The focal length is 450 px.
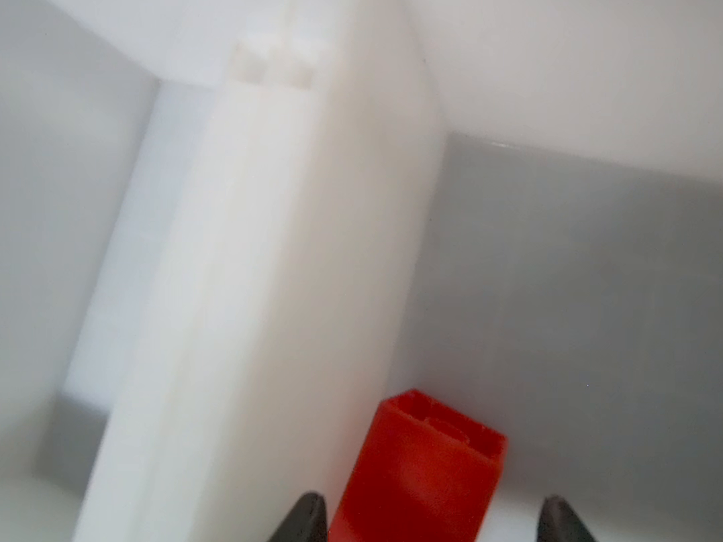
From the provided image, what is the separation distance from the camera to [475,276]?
134 millimetres

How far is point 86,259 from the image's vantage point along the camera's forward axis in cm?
18.5

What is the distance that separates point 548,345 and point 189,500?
0.095 metres

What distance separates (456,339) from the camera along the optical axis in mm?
134

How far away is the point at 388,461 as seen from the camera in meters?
0.106

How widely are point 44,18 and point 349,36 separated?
12.5cm

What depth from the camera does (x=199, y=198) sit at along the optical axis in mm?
79

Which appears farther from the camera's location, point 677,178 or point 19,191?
point 19,191

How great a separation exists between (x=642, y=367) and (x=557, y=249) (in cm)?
3.8

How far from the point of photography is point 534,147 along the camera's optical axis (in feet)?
0.432

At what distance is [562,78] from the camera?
9.3 cm

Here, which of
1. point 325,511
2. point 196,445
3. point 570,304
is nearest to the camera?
point 196,445

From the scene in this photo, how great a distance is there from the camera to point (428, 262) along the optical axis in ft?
0.458

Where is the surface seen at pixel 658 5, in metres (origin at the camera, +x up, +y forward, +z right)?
(0.041, 0.065, 0.048)

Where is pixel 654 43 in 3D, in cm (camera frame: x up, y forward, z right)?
(3.9, 7.3, 5.3)

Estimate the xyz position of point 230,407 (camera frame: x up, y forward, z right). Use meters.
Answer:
(-0.019, 0.072, -0.018)

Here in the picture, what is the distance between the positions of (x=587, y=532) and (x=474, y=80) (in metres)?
0.095

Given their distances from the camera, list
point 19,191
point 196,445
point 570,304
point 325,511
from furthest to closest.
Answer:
point 19,191 → point 570,304 → point 325,511 → point 196,445

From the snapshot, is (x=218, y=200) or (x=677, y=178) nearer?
(x=218, y=200)

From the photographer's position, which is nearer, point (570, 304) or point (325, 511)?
point (325, 511)

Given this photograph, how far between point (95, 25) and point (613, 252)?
17.4 cm

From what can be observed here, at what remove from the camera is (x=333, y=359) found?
99mm

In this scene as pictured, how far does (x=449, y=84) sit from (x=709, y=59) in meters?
0.059
